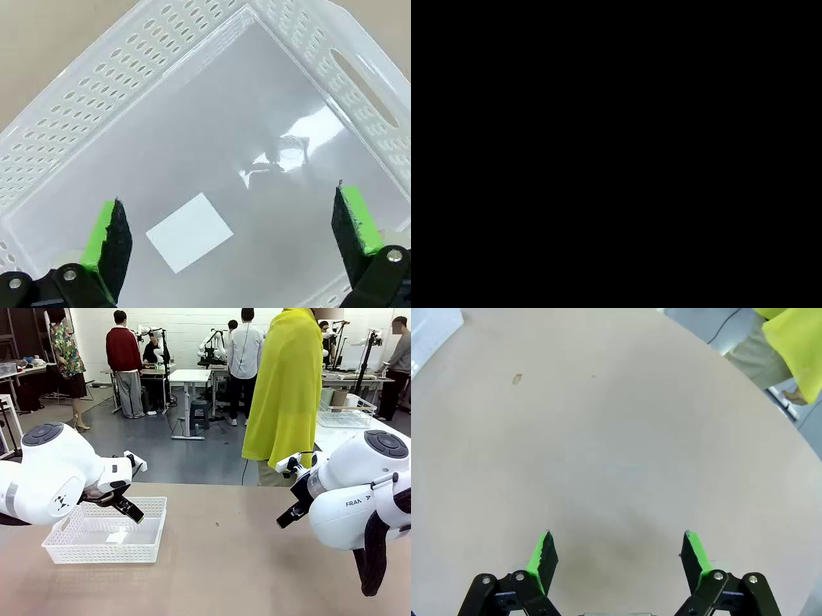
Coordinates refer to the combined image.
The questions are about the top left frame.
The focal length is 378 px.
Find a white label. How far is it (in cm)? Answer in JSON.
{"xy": [189, 233], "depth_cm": 24.3}
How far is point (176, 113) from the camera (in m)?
0.253
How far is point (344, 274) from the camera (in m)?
0.225
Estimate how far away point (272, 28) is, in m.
0.247
